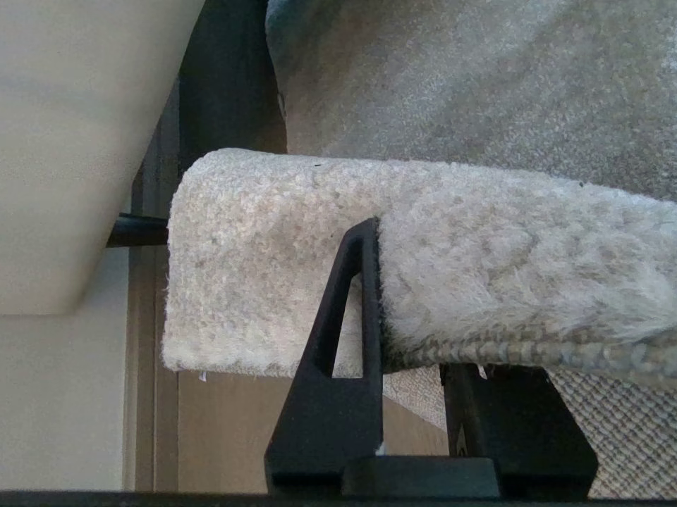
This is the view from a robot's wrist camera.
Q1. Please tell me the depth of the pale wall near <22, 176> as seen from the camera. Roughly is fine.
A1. 348 mm

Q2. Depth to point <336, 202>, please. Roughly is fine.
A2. 143 mm

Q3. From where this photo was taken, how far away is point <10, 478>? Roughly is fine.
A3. 637 mm

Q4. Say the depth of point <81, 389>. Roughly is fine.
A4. 698 mm

